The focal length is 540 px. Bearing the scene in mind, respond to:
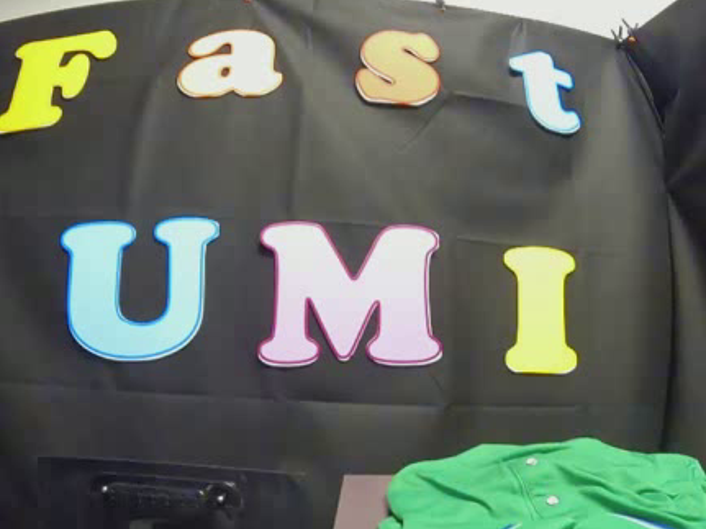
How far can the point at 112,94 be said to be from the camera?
110.0cm

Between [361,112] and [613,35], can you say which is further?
[613,35]

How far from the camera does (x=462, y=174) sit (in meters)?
1.138

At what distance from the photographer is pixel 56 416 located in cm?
90.2

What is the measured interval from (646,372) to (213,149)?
3.534 feet

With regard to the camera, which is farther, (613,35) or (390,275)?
(613,35)

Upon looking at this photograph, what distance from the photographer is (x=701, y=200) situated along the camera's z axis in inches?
39.35

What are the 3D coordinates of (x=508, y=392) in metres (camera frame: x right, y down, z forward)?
(0.318, 0.289, 1.027)

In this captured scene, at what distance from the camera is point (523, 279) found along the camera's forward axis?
1089 millimetres

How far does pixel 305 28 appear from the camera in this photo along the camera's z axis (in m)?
1.196

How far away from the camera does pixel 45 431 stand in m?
0.890

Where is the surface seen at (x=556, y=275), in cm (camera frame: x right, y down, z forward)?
(43.3, 1.6, 109.4)

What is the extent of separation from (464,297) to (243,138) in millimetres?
596

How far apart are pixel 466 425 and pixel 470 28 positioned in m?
1.103

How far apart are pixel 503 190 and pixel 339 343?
0.521 metres

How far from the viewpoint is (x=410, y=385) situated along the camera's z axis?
101.1 centimetres

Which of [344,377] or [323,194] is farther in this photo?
[323,194]

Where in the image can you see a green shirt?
(559, 516)
